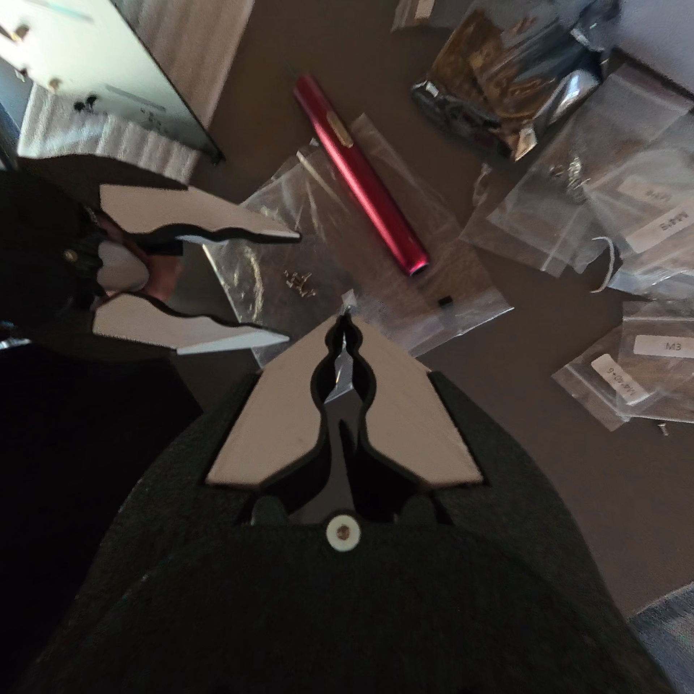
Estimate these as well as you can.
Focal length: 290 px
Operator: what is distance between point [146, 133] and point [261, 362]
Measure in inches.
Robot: 9.8 inches
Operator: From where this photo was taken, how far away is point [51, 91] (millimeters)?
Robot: 305 millimeters
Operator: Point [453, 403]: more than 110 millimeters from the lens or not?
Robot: no
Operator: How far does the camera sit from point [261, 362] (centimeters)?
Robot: 23.5 centimeters
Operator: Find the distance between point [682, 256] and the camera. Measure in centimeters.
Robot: 14.0 centimeters
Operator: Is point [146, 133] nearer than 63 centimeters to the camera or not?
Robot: yes
